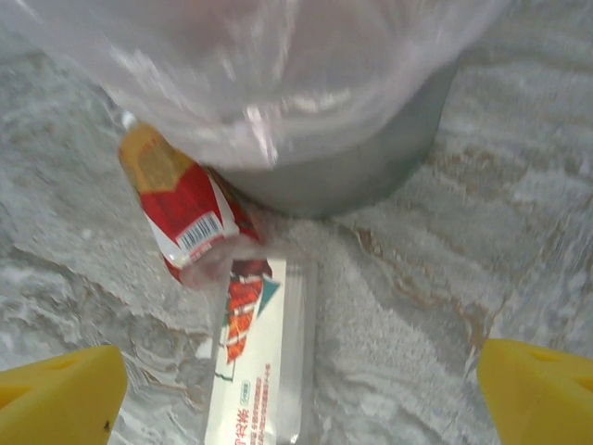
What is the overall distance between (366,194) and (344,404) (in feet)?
0.50

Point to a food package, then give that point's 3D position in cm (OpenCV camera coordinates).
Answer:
(255, 371), at (-2.4, 8.5, 20.6)

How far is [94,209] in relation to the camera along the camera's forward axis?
1.196ft

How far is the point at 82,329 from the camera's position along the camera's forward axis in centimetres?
31.6

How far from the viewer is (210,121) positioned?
12.8 cm

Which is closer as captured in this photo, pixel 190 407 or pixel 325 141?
pixel 325 141

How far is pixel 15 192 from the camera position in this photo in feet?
1.31

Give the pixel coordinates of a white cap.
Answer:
[129,120]

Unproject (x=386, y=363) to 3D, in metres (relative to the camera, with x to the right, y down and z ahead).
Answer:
(0.063, 0.099, 0.254)

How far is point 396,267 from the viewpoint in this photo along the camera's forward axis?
277 mm

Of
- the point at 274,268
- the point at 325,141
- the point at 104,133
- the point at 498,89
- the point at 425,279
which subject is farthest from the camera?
the point at 104,133

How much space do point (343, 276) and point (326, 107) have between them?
0.17 m

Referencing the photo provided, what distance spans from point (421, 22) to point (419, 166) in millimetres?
207

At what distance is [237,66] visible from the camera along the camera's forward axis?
0.351ft

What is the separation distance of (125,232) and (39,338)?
119 mm

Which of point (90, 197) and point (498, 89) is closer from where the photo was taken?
point (498, 89)

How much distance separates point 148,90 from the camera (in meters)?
0.10

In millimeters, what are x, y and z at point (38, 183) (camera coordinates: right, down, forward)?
(-287, -44, 396)

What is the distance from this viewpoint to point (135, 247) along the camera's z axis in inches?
13.22
